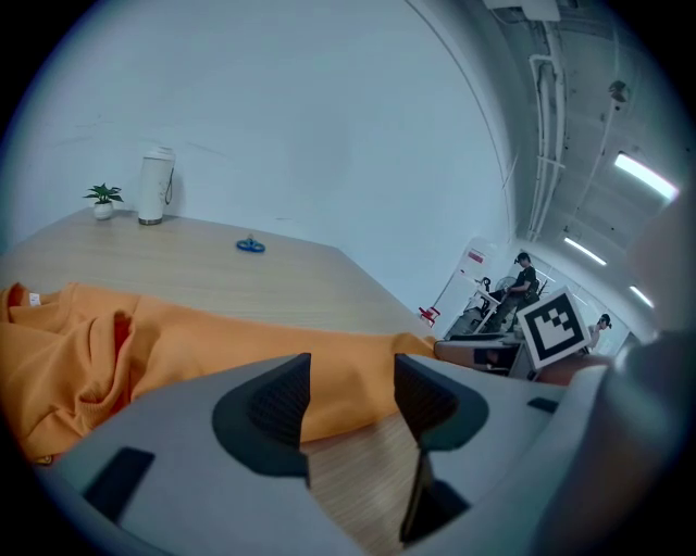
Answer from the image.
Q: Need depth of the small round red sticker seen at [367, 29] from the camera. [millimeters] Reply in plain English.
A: There isn't a small round red sticker in this view.
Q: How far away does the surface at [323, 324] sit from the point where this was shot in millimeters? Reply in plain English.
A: The camera is 253 mm from the surface at [323, 324].
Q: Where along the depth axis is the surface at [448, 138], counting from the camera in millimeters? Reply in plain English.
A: Its depth is about 713 mm.
